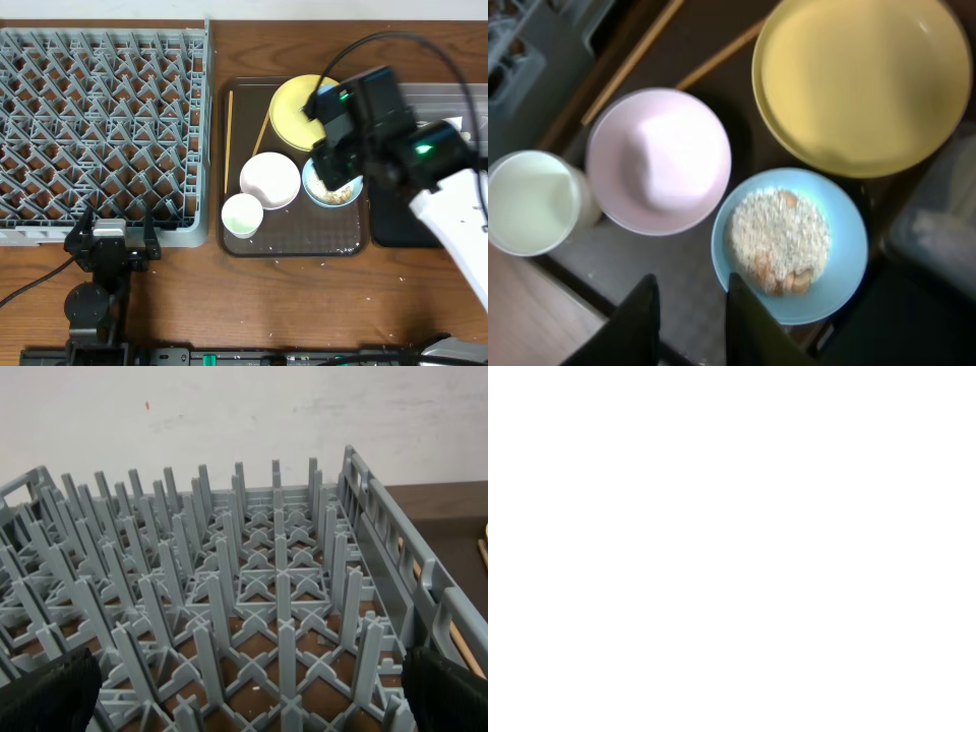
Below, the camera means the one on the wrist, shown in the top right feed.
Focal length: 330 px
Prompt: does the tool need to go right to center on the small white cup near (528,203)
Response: no

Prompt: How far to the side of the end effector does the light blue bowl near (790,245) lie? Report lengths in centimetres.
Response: right: 9.0 cm

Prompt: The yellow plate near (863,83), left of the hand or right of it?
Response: right

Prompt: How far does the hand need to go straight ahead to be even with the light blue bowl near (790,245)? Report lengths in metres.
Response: 0.171 m

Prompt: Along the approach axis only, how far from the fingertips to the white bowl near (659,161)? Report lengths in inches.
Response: 8.8 in

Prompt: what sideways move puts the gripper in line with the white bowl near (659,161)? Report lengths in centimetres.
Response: left: 2.9 cm

